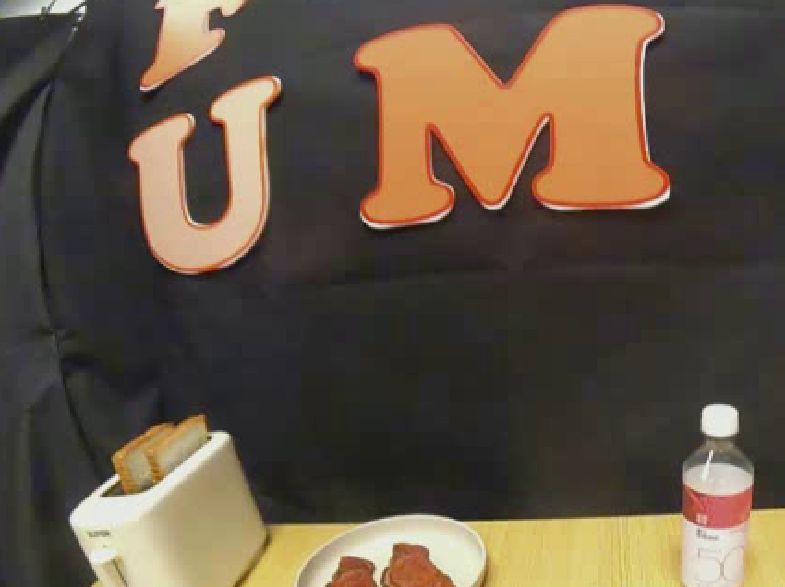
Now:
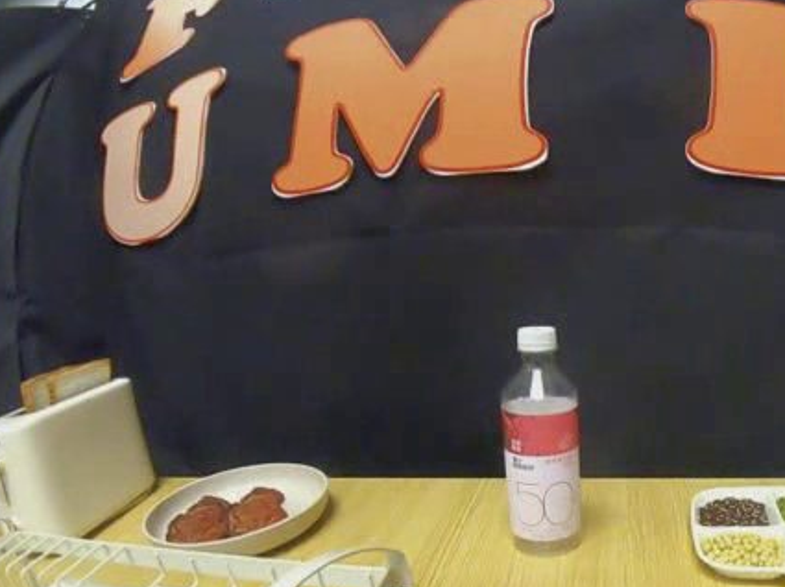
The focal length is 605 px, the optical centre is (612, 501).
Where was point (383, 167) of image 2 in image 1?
[491, 198]
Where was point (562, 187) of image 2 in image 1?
[679, 224]
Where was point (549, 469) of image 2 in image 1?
[730, 538]
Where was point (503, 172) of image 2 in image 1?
[624, 209]
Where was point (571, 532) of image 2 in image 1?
[738, 584]
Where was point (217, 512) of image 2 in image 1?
[369, 578]
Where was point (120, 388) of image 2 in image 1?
[223, 446]
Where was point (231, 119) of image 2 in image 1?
[295, 136]
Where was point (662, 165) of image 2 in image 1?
[779, 204]
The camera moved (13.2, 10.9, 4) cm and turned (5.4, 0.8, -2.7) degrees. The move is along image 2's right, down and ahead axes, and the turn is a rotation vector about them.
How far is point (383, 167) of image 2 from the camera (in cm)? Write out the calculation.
Same point in image 1: (491, 198)
Lens distortion: too large to triangulate
Depth by eye ≈ 54.3 cm
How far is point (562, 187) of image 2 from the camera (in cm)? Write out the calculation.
Same point in image 1: (679, 224)
Lens distortion: too large to triangulate
Depth by eye ≈ 55.7 cm
